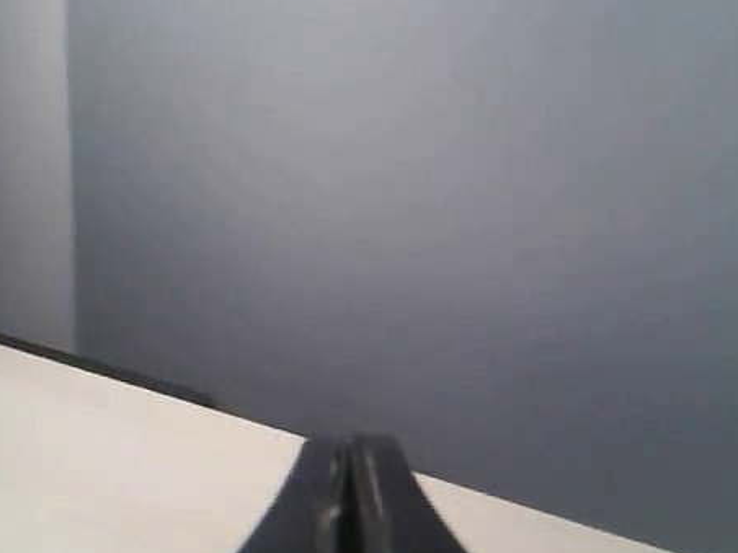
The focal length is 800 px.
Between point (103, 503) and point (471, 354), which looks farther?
point (471, 354)

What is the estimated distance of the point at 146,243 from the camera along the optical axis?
46.93 inches

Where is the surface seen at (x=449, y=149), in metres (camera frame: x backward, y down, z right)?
(-0.928, -0.147, 0.093)

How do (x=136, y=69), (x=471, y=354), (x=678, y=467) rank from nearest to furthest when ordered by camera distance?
(x=678, y=467)
(x=471, y=354)
(x=136, y=69)

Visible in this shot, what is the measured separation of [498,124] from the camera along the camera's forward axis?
2.932ft

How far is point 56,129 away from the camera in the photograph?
1198 mm

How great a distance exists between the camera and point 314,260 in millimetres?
1067

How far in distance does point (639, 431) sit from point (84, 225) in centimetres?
84.6

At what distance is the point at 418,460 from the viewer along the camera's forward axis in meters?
1.082

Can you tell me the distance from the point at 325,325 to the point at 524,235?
0.313m

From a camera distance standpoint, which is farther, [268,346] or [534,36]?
[268,346]

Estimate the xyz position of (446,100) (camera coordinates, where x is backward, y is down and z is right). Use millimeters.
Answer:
(-912, -199, 87)

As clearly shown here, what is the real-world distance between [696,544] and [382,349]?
43.2 cm

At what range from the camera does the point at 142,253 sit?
120.3 centimetres

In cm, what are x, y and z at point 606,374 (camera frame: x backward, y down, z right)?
(-92.3, 11.1, 27.0)

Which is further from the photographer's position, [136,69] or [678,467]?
[136,69]

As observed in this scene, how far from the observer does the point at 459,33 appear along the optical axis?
0.882 meters

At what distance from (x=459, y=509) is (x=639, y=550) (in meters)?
0.148

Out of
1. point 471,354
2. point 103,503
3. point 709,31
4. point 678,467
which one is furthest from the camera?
point 471,354

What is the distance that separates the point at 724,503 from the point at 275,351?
0.598 metres

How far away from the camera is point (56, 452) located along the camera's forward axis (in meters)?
0.737

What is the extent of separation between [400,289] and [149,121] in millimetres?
427

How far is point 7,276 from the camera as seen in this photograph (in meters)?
1.357
